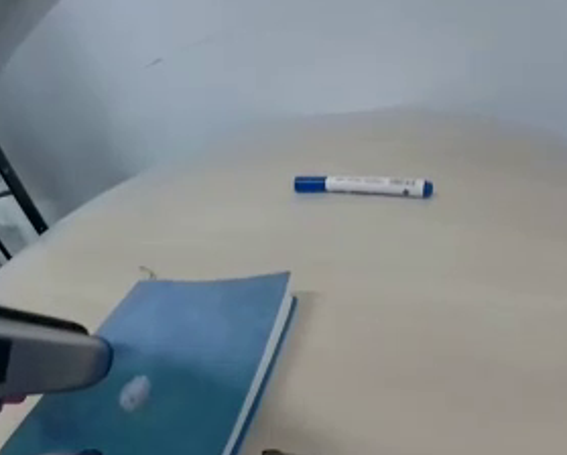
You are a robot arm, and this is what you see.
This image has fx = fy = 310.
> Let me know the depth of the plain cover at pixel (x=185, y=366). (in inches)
The depth is 7 inches.
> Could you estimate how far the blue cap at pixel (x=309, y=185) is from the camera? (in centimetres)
Estimated at 37 centimetres.
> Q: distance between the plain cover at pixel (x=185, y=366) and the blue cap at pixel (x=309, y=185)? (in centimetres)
It comes to 26 centimetres.
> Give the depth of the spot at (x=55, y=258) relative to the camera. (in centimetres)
It's about 39 centimetres away.
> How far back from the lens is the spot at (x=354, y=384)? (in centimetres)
That's 16 centimetres.
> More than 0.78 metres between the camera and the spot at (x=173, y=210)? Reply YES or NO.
NO
